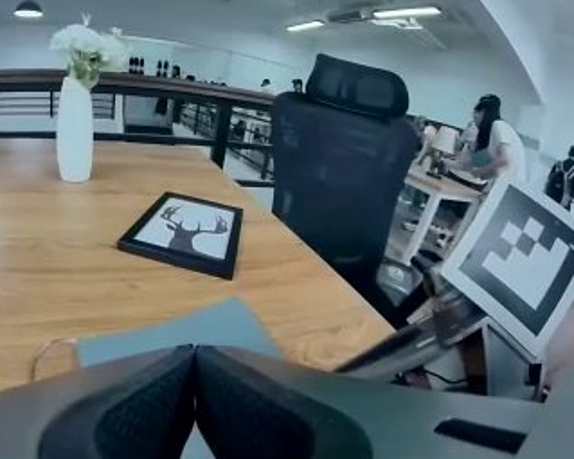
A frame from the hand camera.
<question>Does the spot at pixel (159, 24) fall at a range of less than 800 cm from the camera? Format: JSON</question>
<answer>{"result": true}</answer>
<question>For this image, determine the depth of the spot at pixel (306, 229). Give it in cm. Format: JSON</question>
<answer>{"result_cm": 95.3}</answer>
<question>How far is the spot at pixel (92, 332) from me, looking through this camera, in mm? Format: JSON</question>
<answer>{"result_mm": 189}</answer>
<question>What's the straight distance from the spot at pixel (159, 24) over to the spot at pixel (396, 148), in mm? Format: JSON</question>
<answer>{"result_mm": 6079}</answer>
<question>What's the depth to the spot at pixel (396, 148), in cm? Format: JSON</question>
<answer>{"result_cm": 92.3}</answer>
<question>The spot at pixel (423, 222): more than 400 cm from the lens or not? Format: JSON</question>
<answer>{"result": false}</answer>
